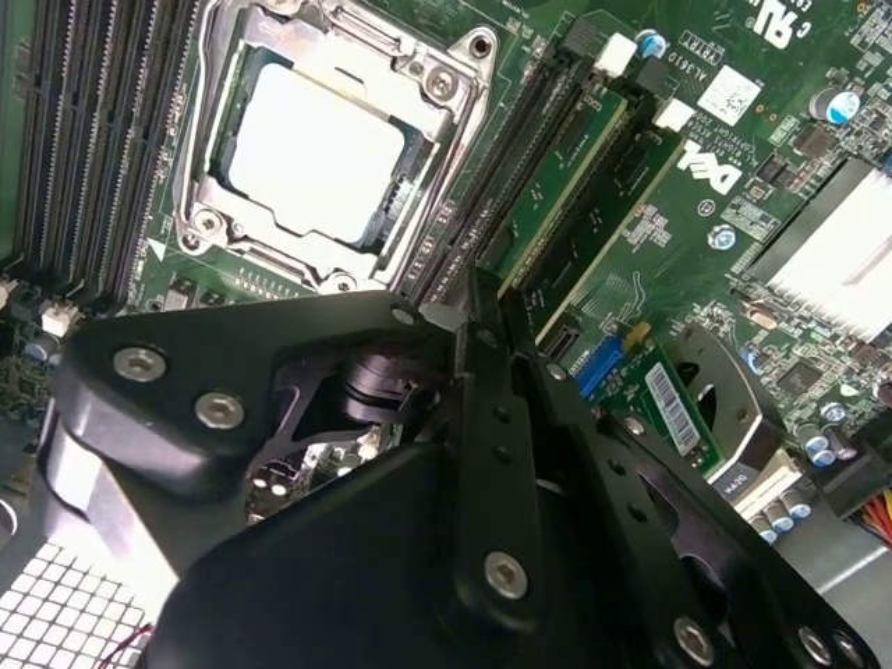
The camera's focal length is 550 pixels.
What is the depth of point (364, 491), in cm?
7.4
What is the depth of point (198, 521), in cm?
6.7
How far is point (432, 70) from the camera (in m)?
0.147
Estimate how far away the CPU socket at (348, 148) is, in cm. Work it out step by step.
Real size ≈ 7.8 cm
Edge pixels: (191, 121), (459, 168)
Apparent size = sqrt((459 - 191)^2 + (168 - 121)^2) = 272 px
Distance from the camera = focal length * real size / apparent size = 550 * 7.8 / 272 = 15.8 cm
